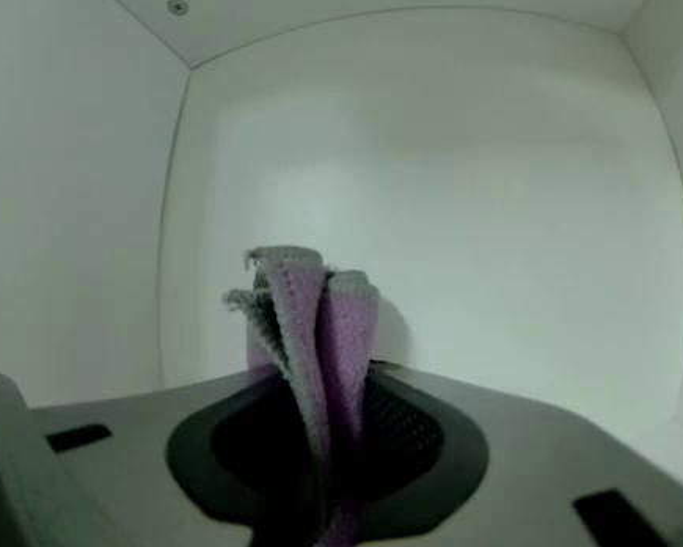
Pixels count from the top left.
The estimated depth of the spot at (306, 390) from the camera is 8 cm.
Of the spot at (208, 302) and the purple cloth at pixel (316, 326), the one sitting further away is the spot at (208, 302).
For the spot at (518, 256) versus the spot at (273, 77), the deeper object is the spot at (273, 77).
